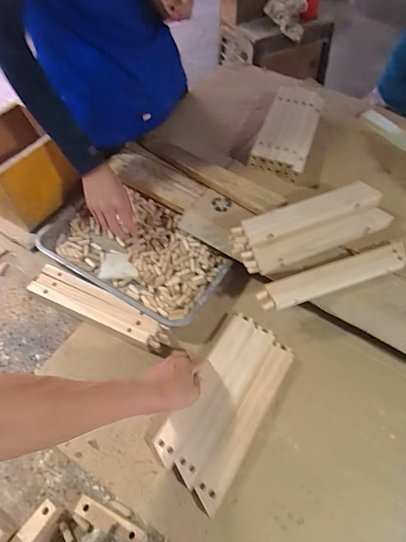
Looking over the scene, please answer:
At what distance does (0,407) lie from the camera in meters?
0.354

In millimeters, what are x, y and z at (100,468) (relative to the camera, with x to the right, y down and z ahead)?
(-163, 313, 566)

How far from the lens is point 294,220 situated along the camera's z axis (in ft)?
2.212

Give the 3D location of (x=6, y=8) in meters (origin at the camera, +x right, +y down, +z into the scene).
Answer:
(-0.321, -0.428, 0.583)

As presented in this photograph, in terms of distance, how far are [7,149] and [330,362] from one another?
0.848 meters

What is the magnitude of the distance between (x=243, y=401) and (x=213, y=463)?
107 millimetres

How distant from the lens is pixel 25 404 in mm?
374

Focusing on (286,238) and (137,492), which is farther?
(286,238)

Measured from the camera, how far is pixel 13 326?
69.9 centimetres

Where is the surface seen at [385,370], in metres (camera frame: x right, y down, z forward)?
(0.335, 0.183, 0.655)

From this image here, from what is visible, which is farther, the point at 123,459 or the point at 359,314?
the point at 359,314

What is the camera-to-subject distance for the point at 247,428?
22.86 inches

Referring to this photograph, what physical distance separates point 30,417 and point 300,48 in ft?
6.247

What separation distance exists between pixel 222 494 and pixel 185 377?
0.184 metres

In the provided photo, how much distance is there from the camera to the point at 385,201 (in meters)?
0.743

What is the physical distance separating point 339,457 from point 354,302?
263mm

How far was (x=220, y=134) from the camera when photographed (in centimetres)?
95.3

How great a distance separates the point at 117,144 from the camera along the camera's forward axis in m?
0.863

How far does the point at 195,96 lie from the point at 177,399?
2.753 feet

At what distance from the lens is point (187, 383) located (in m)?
0.526

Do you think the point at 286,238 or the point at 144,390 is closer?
the point at 144,390

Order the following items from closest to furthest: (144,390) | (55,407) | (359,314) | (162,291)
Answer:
(55,407), (144,390), (359,314), (162,291)

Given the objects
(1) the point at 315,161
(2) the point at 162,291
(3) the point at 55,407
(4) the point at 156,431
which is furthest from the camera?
(1) the point at 315,161
